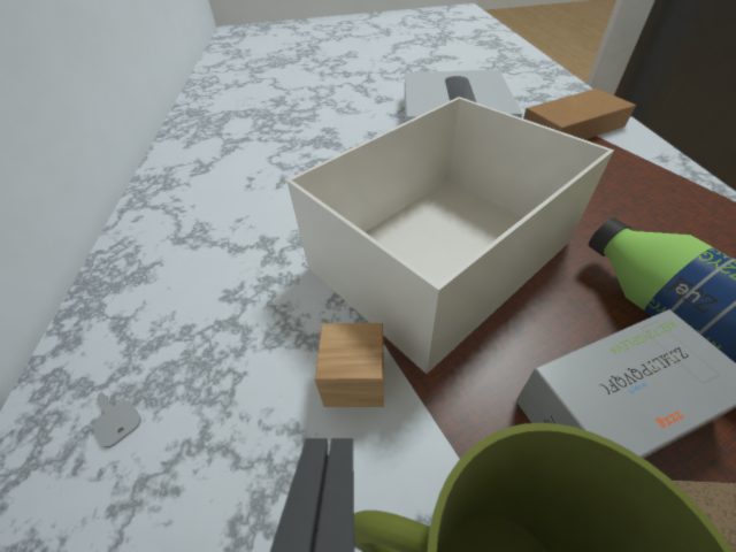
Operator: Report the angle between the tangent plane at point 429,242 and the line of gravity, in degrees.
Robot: about 90°
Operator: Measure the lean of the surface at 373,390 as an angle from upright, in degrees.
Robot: about 0°
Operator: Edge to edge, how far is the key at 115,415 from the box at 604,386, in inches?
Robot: about 10 inches
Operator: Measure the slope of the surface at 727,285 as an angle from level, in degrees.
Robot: about 27°
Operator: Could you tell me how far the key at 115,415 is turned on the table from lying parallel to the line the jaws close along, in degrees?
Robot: about 44°
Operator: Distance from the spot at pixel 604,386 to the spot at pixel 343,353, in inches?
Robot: about 6 inches
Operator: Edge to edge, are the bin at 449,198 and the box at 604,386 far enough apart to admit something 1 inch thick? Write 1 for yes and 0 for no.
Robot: 1
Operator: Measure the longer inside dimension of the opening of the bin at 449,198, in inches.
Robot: about 8 inches
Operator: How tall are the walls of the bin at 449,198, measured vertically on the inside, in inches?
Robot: about 4 inches
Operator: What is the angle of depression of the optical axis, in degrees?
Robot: about 48°
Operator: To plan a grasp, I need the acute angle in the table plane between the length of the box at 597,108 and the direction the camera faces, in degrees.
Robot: about 69°
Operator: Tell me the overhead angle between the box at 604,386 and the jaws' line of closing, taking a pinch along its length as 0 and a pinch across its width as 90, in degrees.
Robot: about 22°
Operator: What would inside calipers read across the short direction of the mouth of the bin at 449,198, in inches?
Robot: about 6 inches
